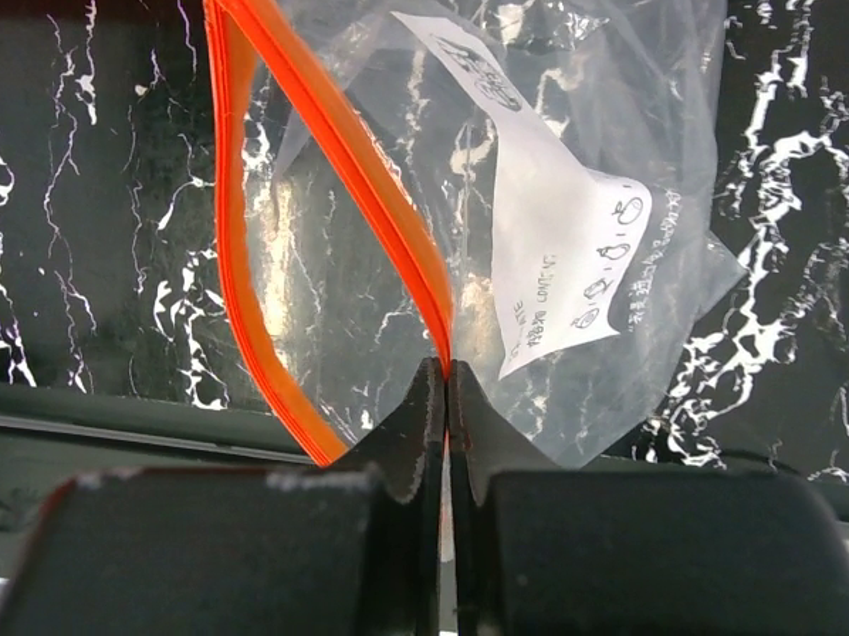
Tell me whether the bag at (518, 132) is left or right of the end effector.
Right

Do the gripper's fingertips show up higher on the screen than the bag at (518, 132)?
No

